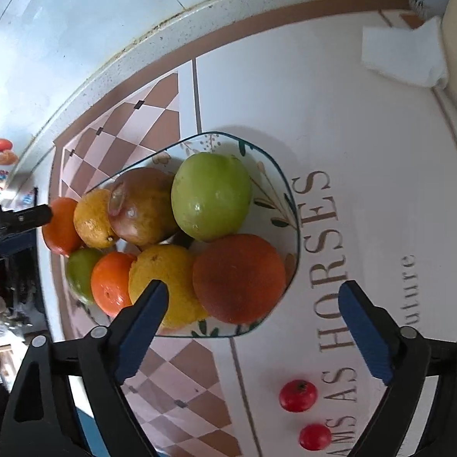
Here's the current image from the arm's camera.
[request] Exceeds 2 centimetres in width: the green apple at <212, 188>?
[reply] Yes
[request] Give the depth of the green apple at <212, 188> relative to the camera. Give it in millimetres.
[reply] About 138 millimetres
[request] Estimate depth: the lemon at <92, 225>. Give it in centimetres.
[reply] About 17.9 centimetres
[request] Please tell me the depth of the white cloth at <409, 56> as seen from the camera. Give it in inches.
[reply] About 5.7 inches
